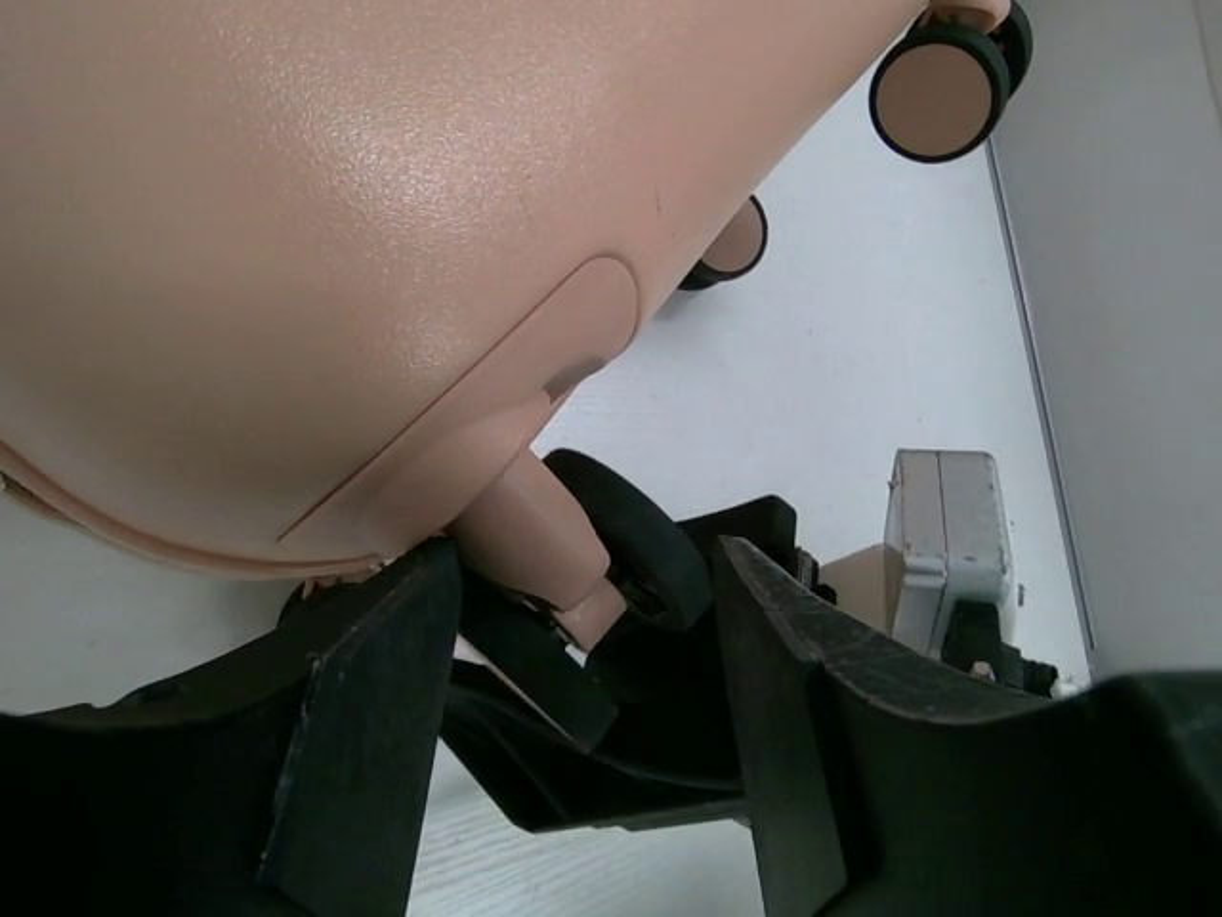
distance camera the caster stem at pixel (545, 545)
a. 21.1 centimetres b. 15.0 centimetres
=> b
